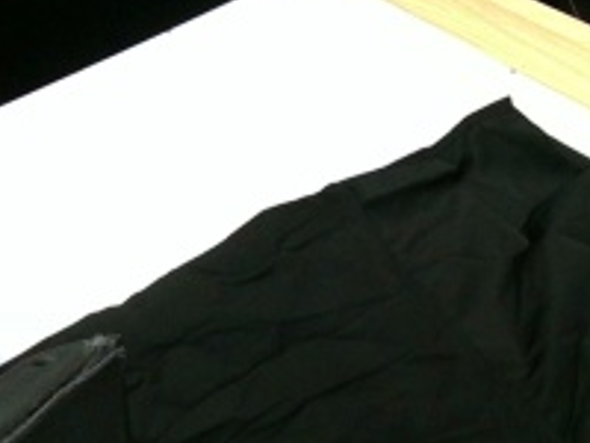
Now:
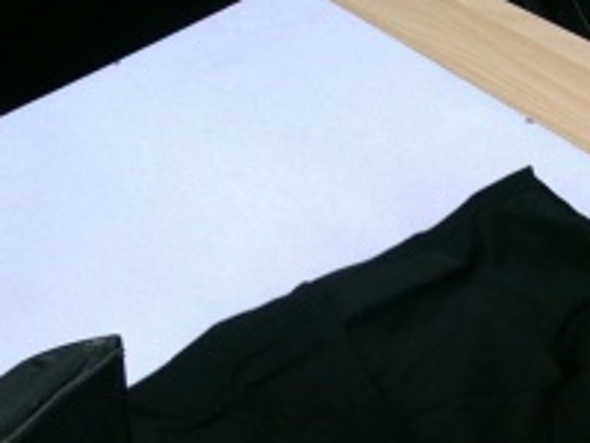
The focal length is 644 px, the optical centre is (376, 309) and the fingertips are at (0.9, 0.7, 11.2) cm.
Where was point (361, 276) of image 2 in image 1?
[376, 177]
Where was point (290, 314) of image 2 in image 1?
[321, 201]
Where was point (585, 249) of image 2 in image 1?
[550, 157]
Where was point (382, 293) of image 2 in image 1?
[393, 186]
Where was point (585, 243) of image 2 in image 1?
[550, 153]
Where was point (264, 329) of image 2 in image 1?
[301, 212]
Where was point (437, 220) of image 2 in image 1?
[436, 139]
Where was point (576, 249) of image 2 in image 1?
[544, 158]
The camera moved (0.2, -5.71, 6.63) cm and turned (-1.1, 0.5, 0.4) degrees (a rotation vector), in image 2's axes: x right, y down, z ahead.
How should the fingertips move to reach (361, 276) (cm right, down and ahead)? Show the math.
In image 1: (376, 177)
Lens distortion: small
Corrected for the turn = (376, 177) rotated by (1.1, -0.5, -0.4) degrees = (369, 164)
Shift in y = 164 - 276 = -112 px
Pixels from centre = 164 - 309 = -145 px
Depth = (focal length × move down - pixels from centre × move ahead) / shift = (644 × (-5.71) - (-145) × 6.63) / (-112) = (-3677.24 - (-961.35)) / (-112) = -2715.89 / (-112) = 24.2 cm
Right of the camera = (x - centre x) × depth / focal length = (361 - 376) × 24.2 / 644 = -0.6 cm
Down from the camera = (y - centre y) × depth / focal length = (276 - 309) × 24.2 / 644 = -1.2 cm
Offset = (right, down, depth) - fingertips = (-0.6, -1.2, 24.2) - (0.9, 0.7, 11.2) = (-1.5, -1.9, 13.0) cm
Between the fingers? no
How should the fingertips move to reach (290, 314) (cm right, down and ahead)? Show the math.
In image 1: (321, 201)
Lens distortion: small
Corrected for the turn = (321, 201) rotated by (1.1, -0.5, -0.4) degrees = (314, 189)
Shift in y = 189 - 314 = -125 px
Pixels from centre = 189 - 309 = -120 px
Depth = (focal length × move down - pixels from centre × move ahead) / shift = (644 × (-5.71) - (-120) × 6.63) / (-125) = (-3677.24 - (-795.6)) / (-125) = -2881.64 / (-125) = 23.1 cm
Right of the camera = (x - centre x) × depth / focal length = (290 - 376) × 23.1 / 644 = -3.1 cm
Down from the camera = (y - centre y) × depth / focal length = (314 - 309) × 23.1 / 644 = 0.2 cm
Offset = (right, down, depth) - fingertips = (-3.1, 0.2, 23.1) - (0.9, 0.7, 11.2) = (-4.0, -0.5, 11.9) cm
Between the fingers? no
